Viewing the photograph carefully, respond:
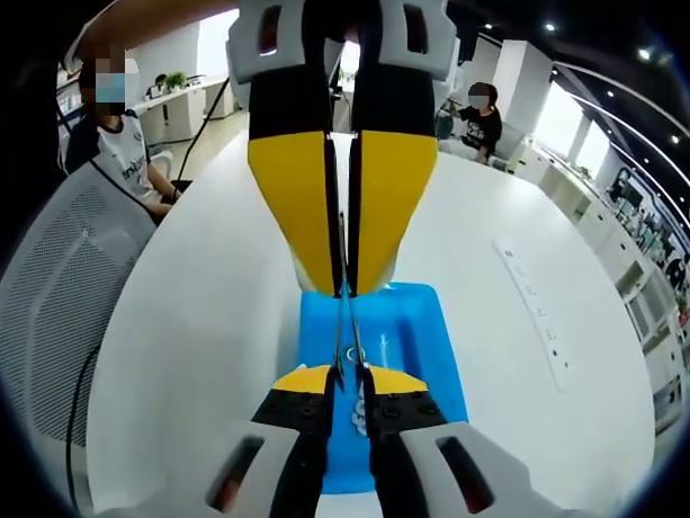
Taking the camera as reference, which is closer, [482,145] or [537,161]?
[482,145]

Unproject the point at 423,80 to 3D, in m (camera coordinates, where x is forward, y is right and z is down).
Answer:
(0.052, 0.022, -0.052)

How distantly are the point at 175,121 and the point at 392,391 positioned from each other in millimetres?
3753

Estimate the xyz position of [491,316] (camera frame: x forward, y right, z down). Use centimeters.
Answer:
(26.2, 19.0, 7.5)

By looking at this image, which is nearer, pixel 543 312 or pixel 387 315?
pixel 387 315

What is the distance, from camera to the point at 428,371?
189mm

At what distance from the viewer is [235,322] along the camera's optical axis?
215 millimetres

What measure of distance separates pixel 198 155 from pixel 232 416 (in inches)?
109.66

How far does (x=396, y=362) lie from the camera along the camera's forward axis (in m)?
0.21

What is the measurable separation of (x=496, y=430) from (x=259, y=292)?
29.7cm

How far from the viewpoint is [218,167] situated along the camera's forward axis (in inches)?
17.04

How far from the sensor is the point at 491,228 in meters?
0.41

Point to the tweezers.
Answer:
[357, 326]

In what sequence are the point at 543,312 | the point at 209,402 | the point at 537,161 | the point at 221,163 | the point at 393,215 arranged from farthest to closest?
the point at 537,161 > the point at 221,163 > the point at 543,312 > the point at 209,402 > the point at 393,215

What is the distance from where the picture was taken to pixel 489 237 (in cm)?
38.6

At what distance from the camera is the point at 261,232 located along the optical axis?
12.17 inches

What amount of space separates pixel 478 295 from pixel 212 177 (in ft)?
1.66

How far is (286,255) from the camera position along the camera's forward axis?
11.34 inches
